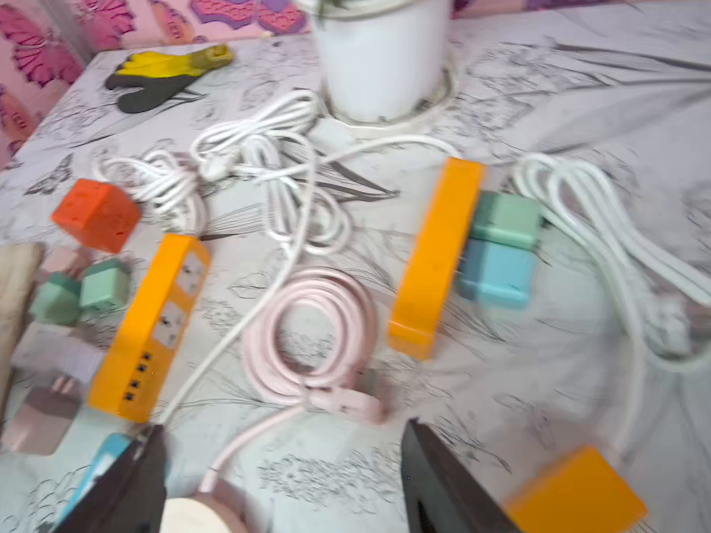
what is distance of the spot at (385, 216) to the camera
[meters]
0.376 m
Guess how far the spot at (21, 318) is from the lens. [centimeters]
36.9 cm
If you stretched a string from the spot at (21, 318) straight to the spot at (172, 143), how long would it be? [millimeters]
279 mm
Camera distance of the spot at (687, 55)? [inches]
16.5 in
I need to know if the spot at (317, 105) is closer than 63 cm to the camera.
Yes
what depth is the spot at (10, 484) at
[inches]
11.5 in
